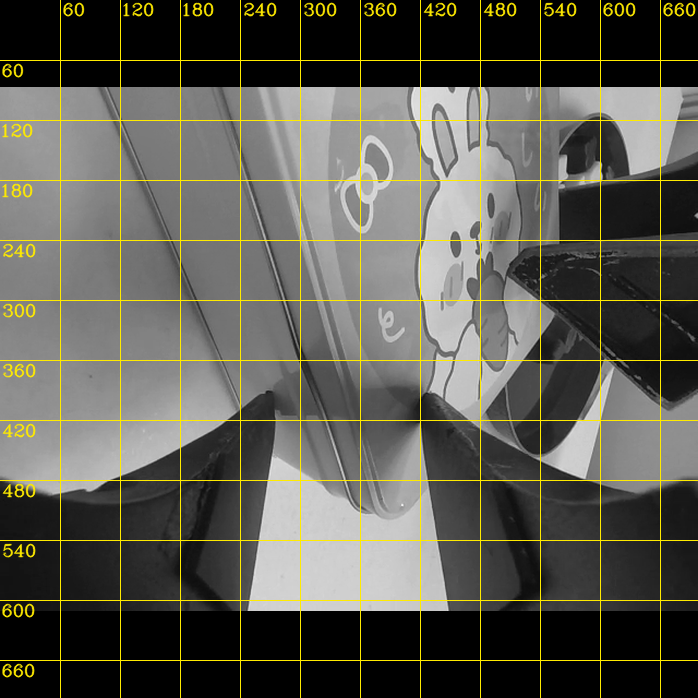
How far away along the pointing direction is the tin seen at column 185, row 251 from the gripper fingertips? ~3.0 cm.
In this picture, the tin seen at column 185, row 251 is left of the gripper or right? Left.
